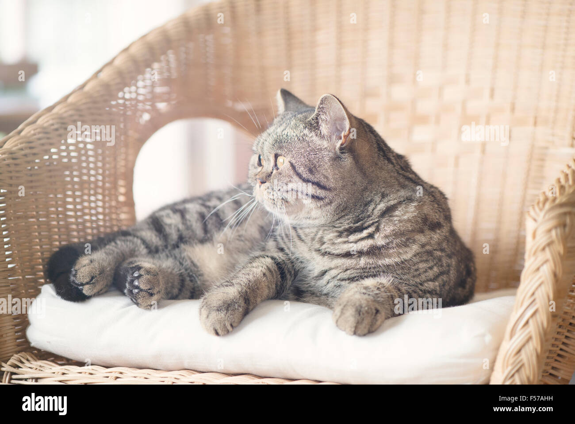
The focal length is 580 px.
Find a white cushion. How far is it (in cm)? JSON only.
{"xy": [275, 340], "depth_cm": 51.8}
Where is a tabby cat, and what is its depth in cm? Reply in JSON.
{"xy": [291, 233], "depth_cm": 64.9}
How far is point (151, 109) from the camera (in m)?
0.806
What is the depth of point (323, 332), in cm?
51.9
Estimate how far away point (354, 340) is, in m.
0.504
